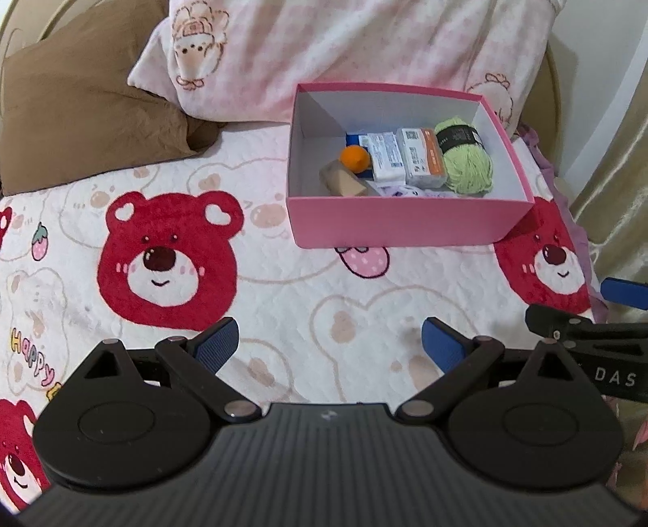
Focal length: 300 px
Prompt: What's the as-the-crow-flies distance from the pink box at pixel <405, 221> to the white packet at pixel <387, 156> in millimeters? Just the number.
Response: 122

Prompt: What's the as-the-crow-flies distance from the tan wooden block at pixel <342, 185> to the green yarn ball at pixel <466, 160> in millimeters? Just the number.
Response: 173

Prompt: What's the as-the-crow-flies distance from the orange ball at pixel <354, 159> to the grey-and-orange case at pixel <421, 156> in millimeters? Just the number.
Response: 93

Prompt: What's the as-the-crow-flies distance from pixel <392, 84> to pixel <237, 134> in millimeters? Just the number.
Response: 265

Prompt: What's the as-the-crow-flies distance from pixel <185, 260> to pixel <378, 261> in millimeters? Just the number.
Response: 251

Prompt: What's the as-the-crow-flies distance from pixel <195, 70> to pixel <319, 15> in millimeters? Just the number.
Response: 195

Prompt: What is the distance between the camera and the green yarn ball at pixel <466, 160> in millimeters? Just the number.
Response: 367

